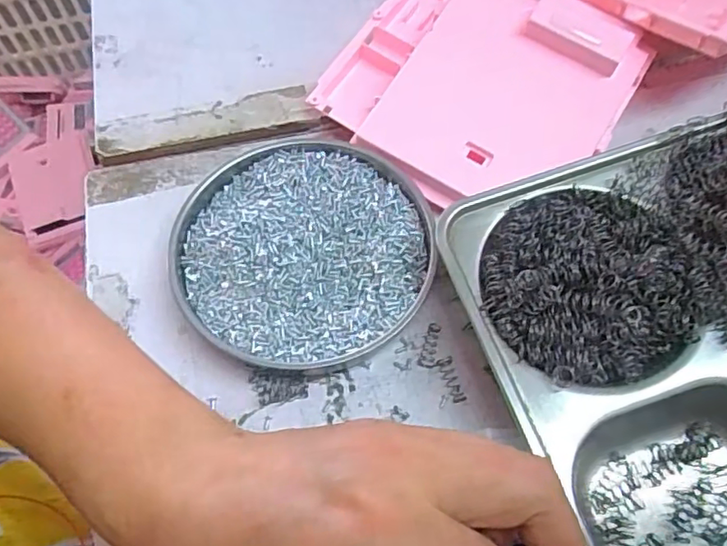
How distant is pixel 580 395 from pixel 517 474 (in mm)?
87

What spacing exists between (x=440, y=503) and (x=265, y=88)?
0.973ft

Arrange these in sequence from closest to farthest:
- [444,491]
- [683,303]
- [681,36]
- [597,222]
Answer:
[444,491]
[683,303]
[597,222]
[681,36]

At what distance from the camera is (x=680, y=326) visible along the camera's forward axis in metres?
0.25

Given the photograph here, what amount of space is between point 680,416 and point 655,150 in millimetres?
128

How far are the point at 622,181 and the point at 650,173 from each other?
1.4cm

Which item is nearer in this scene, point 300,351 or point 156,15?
point 300,351

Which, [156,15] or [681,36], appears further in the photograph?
[156,15]

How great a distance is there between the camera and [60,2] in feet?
3.65

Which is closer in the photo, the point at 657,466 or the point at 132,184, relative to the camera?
the point at 657,466

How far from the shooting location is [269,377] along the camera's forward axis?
29.6cm

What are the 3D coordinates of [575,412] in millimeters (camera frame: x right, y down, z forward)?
(89, 58, 249)

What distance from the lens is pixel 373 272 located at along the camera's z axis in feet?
1.02

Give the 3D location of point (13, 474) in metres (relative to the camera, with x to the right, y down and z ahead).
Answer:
(-0.201, 0.116, 0.340)

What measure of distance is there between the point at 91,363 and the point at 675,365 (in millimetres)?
236

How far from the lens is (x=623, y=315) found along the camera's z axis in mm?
253

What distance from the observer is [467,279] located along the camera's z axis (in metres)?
0.28

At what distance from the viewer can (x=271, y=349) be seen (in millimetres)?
290

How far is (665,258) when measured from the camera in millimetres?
258

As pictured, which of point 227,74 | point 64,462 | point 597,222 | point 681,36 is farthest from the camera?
point 227,74

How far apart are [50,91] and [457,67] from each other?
1.05m

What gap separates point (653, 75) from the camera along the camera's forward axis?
394 mm

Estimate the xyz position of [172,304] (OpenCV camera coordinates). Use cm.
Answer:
(-10.1, 1.7, 31.2)
